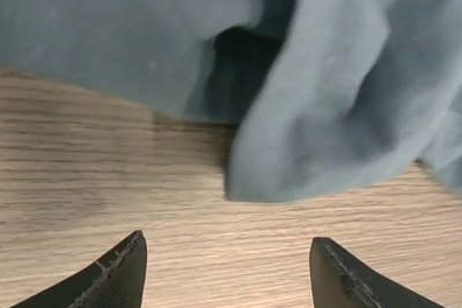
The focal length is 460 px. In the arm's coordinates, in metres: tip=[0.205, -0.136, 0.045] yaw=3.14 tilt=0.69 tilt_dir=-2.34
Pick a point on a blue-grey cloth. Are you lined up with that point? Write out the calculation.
Blue-grey cloth: at (371, 37)
Where the gripper would land if it went straight down: (187, 203)
Gap right in the image ~ 0.066 m
Gap up in the image ~ 0.060 m
Image right, in the arm's axes = (cos(yaw), sin(yaw)) = (cos(3.14), sin(3.14)) = (-1.000, 0.002)
Image up, in the arm's axes = (-sin(yaw), cos(yaw)) = (-0.002, -1.000)
Move = gap right * image right + gap up * image up = 0.066 * (-1.000, 0.002) + 0.060 * (-0.002, -1.000) = (-0.066, -0.060) m
Goal = tip + move = (0.205, -0.136) + (-0.066, -0.060) = (0.139, -0.196) m
Distance to move = sqrt((-0.066)**2 + (-0.060)**2) = 0.089 m
Lined up (within 0.02 m)? 0.089 >= 0.02, so no
